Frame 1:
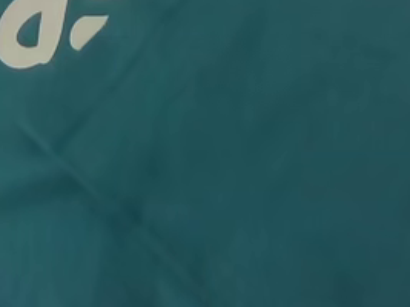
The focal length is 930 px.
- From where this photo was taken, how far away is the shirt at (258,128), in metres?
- 0.283 m
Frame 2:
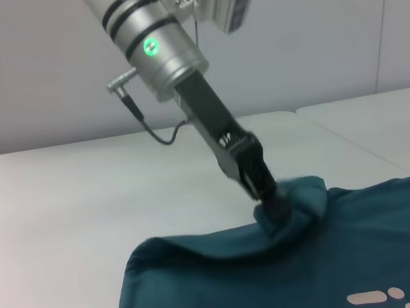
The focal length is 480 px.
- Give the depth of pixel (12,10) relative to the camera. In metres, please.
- 0.765 m
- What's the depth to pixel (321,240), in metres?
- 0.502 m
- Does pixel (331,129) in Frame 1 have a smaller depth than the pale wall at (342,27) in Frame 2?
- Yes
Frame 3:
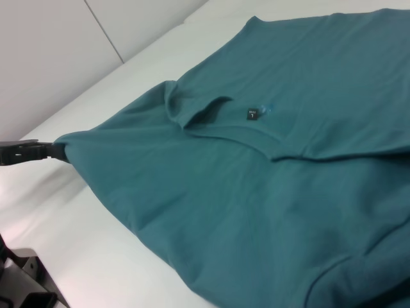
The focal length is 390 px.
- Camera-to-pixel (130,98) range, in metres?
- 0.732 m
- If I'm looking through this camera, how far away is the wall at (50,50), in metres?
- 0.869 m
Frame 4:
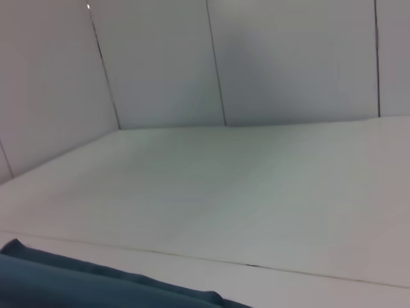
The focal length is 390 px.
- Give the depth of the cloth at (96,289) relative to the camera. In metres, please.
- 0.460 m
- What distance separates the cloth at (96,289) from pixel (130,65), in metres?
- 0.825 m
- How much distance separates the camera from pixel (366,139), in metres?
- 0.800 m
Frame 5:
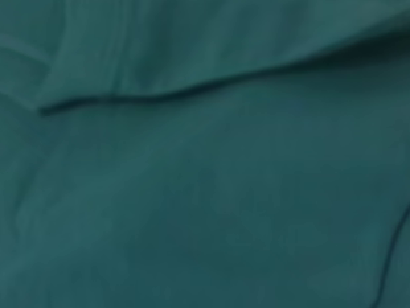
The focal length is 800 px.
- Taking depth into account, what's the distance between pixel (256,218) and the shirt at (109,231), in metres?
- 0.052 m
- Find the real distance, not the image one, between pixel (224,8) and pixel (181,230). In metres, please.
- 0.107 m
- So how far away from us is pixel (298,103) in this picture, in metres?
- 0.298 m
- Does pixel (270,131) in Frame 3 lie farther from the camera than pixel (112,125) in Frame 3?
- No
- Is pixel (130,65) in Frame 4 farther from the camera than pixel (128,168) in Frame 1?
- Yes
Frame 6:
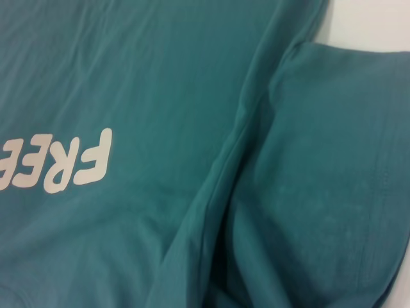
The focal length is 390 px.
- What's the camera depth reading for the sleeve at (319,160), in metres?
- 0.228 m
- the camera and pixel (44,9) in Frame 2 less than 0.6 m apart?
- No
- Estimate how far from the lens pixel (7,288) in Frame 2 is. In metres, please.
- 0.469 m
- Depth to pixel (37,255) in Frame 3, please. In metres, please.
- 0.455 m
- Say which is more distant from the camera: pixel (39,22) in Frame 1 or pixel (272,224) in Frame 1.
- Pixel (39,22) in Frame 1
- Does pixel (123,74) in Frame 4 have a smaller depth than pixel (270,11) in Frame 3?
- No
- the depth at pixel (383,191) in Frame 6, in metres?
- 0.205 m
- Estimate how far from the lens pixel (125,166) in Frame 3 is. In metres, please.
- 0.481 m
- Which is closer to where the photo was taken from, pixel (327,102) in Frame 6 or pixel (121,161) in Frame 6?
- Pixel (327,102) in Frame 6
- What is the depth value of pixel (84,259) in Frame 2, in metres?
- 0.507 m
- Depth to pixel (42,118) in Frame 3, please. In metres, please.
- 0.892 m
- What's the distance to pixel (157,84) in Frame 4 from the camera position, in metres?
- 1.143 m
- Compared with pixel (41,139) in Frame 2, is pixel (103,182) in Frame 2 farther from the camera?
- No
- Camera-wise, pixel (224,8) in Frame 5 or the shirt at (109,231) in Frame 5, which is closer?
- The shirt at (109,231) in Frame 5
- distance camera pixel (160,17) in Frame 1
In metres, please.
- 0.310 m
